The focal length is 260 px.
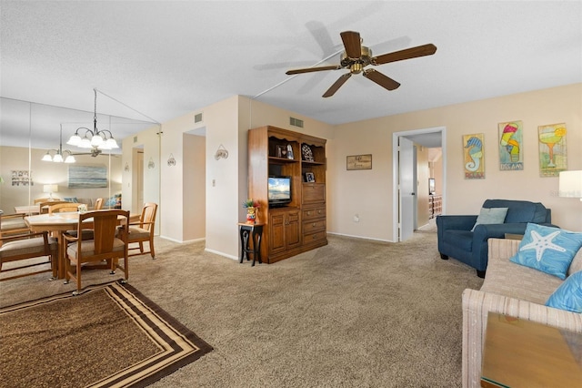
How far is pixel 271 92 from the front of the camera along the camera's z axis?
160 inches

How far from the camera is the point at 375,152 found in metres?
5.58

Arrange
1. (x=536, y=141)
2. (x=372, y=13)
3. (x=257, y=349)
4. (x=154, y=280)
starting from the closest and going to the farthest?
(x=257, y=349)
(x=372, y=13)
(x=154, y=280)
(x=536, y=141)

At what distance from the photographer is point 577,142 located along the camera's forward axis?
3.68m

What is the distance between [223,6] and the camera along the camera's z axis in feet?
6.87

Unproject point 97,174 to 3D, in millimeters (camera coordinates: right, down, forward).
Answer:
(-3748, -379, 4961)

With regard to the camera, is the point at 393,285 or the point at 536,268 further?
the point at 393,285

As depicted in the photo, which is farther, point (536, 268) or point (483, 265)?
point (483, 265)

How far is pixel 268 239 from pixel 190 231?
2312 mm

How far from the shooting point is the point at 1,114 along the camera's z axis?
4.03 metres

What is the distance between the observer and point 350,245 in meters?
5.06

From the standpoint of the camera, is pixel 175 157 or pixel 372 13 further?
pixel 175 157

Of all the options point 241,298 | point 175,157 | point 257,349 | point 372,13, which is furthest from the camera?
point 175,157

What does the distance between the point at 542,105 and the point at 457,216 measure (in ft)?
6.85

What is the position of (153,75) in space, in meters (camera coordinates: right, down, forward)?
(-1.80, -1.55, 3.35)

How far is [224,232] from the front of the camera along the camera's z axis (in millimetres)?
4344

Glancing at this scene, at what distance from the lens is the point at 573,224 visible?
147 inches

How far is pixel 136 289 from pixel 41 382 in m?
1.43

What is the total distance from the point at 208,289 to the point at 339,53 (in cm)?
302

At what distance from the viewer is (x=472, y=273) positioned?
130 inches

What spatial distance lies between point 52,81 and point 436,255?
6244 millimetres

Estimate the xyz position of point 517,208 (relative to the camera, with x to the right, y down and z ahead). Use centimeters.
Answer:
(321, 20, 362)

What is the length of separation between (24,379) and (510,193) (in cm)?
592
